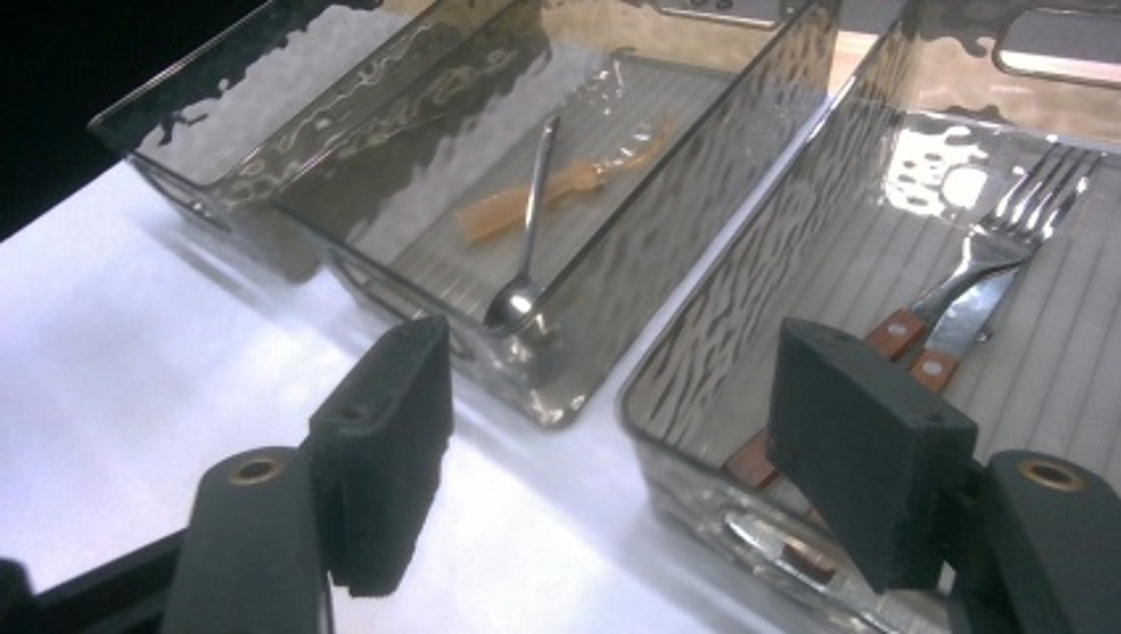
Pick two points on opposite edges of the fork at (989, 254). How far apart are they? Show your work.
True size: about 2.1 cm
Edge pixels: (968, 233), (1003, 268)
Size in pixels = sqrt((1003 - 968)^2 + (268 - 233)^2) = 49 px
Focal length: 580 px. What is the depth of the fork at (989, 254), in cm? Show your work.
Distance = focal length * true size / size in pixels = 580 * 2.1 / 49 = 24.9 cm
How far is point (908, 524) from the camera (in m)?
0.07
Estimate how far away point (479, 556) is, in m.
0.22
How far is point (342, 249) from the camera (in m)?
0.23
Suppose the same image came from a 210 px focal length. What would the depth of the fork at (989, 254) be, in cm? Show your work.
Distance = focal length * true size / size in pixels = 210 * 2.1 / 49 = 9.0 cm
